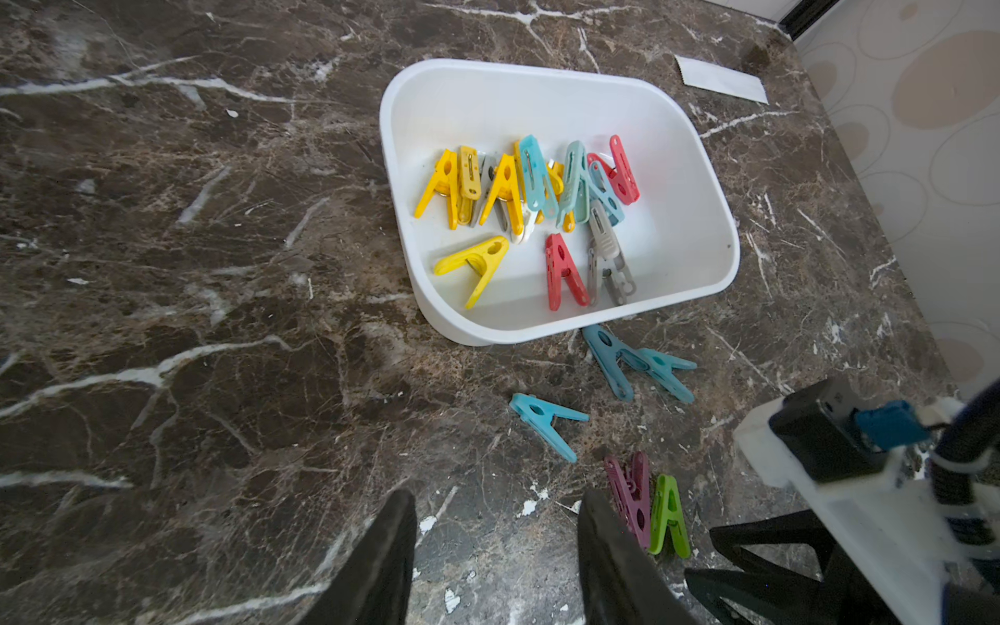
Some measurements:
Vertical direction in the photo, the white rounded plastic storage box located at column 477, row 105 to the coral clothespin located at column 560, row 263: down.
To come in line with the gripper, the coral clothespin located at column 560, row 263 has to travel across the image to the left.
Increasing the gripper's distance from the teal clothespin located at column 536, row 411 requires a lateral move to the left.
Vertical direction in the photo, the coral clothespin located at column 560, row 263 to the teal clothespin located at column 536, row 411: down.
